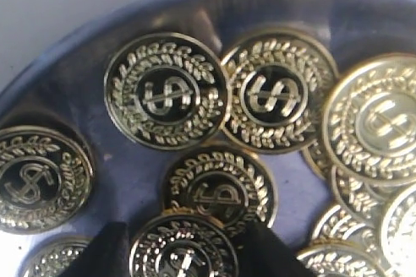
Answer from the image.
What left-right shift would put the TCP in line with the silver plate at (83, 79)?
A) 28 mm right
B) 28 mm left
B
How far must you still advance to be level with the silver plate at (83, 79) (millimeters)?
9 mm
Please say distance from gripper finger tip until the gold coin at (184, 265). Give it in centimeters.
0.7 cm
